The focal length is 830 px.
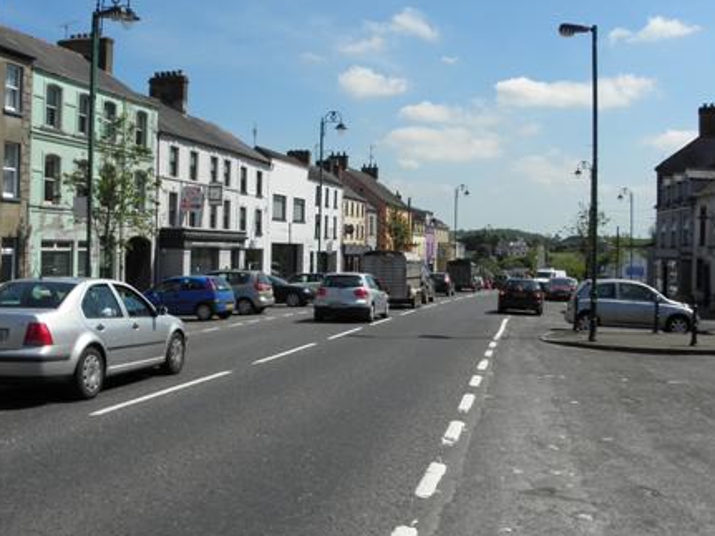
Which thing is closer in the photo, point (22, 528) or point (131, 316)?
point (22, 528)

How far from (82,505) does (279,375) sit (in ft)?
24.0

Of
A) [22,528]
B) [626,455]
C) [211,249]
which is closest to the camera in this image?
[22,528]

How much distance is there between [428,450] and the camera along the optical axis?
25.5ft

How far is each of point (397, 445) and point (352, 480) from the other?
146 cm

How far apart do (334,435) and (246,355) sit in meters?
7.92

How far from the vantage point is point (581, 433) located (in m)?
8.85

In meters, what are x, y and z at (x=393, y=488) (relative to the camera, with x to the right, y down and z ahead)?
(0.27, 1.66, 6.35)

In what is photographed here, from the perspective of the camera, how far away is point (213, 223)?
152ft

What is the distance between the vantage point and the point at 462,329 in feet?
83.0

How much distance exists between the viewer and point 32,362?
9.53 m

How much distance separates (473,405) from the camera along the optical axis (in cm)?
1056

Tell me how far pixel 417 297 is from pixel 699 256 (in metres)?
20.4

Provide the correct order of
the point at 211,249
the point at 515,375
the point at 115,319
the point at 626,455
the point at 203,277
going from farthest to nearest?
the point at 211,249 → the point at 203,277 → the point at 515,375 → the point at 115,319 → the point at 626,455

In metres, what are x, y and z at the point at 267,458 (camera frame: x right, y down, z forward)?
(-0.78, 1.65, 7.20)

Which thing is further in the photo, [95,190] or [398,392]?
[95,190]

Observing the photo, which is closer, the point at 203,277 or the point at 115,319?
the point at 115,319

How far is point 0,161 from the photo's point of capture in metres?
28.1

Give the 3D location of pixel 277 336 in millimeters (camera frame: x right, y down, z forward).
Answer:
(-2035, 1731, 21164)

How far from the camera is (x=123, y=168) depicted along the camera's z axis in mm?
30834

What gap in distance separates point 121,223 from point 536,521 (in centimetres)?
2688

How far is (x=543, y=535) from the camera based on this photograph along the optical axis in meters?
5.37

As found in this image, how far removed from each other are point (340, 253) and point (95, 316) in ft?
204
